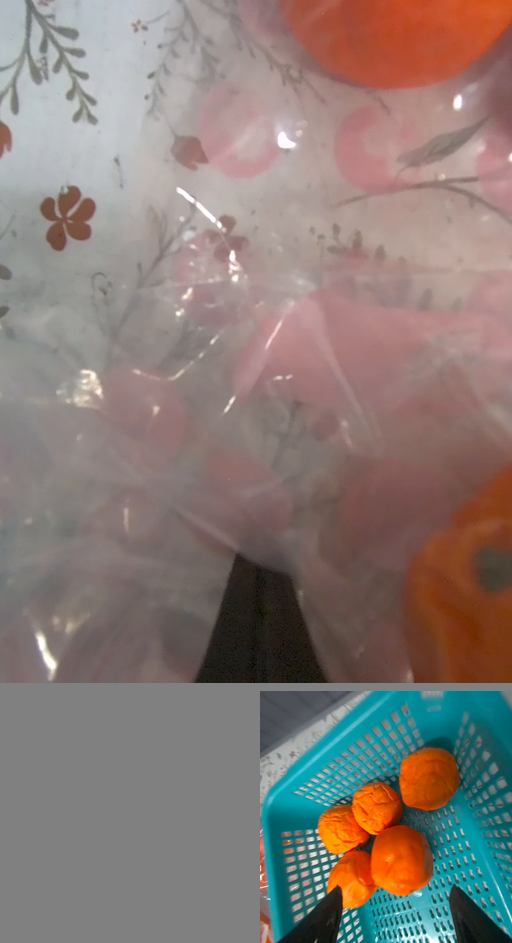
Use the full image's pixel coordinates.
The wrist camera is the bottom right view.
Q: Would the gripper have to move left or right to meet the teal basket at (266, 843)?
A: left
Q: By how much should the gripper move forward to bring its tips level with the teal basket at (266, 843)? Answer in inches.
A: around 2.9 in
